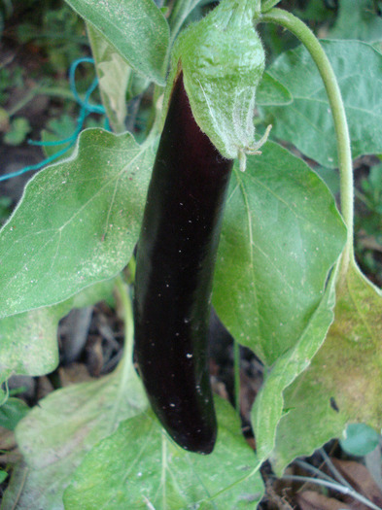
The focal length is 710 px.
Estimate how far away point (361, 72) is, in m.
0.465
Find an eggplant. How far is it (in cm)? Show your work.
Position in the image: (181, 276)
Endpoints: (178, 442), (181, 72)
Span in the image = sqrt((181 - 178)^2 + (442 - 72)^2) = 370 px
True span: about 20.5 cm
Distance = focal length * true span / span in the image = 710 * 20.5 / 370 = 39.3 cm
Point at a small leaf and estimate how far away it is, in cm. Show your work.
Position in the image: (288, 374)
Endpoints: (257, 452), (332, 283)
Span in the image = sqrt((332 - 257)^2 + (452 - 283)^2) = 185 px
True span: about 10.3 cm
Distance = focal length * true span / span in the image = 710 * 10.3 / 185 = 39.5 cm
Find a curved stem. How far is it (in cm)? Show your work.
Position in the image: (338, 122)
Endpoints: (297, 17), (342, 284)
Span in the image = sqrt((342 - 297)^2 + (284 - 17)^2) = 271 px
True span: about 14.4 cm
Distance = focal length * true span / span in the image = 710 * 14.4 / 271 = 37.7 cm
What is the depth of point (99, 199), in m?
0.410
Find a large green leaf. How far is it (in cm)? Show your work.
Position in the image: (275, 251)
Endpoints: (261, 359), (287, 152)
Span in the image = sqrt((287 - 261)^2 + (359 - 152)^2) = 209 px
True span: about 12.6 cm
Distance = focal length * true span / span in the image = 710 * 12.6 / 209 = 42.8 cm
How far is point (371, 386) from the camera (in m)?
0.436
